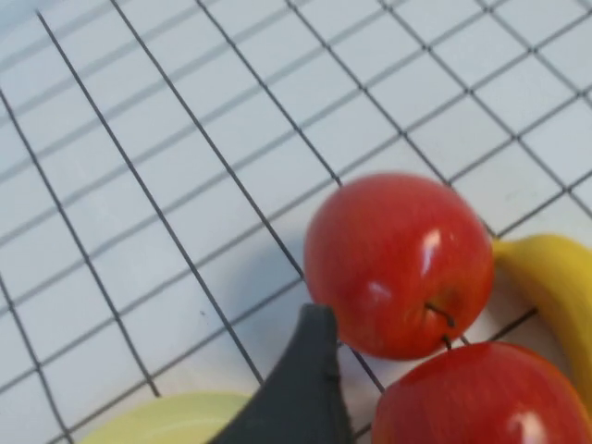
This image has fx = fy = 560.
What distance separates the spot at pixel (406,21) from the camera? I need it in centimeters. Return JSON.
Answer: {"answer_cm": 38}
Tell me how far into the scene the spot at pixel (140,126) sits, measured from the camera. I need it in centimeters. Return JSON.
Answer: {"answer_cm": 38}
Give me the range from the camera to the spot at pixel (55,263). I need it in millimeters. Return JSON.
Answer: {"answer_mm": 342}
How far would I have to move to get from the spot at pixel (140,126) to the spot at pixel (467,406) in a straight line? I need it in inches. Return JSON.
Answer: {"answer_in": 11}
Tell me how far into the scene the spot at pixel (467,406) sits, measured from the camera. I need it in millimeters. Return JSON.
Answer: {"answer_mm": 198}
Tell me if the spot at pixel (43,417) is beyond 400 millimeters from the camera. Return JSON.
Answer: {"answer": false}
